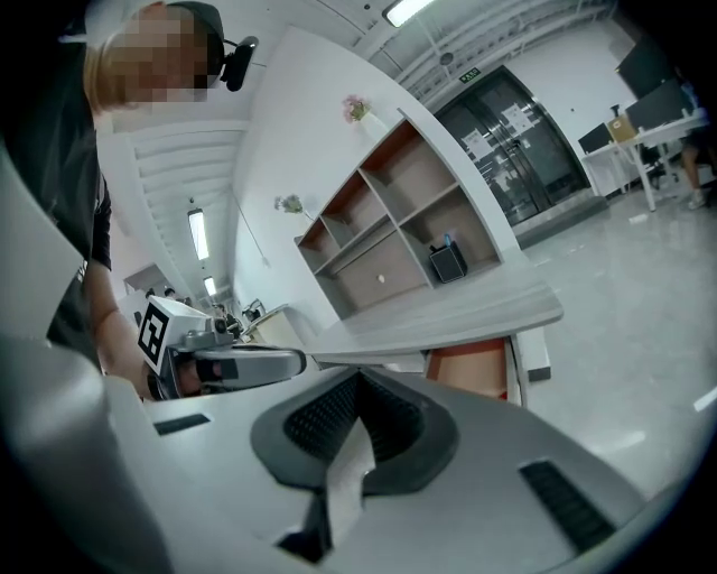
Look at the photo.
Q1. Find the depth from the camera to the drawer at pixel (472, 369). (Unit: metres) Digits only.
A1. 0.291

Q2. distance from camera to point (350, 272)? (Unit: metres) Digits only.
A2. 0.923

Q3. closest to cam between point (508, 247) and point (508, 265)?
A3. point (508, 265)

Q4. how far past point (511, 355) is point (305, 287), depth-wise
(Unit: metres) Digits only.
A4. 1.108

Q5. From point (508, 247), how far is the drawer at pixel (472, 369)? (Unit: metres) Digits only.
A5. 0.421

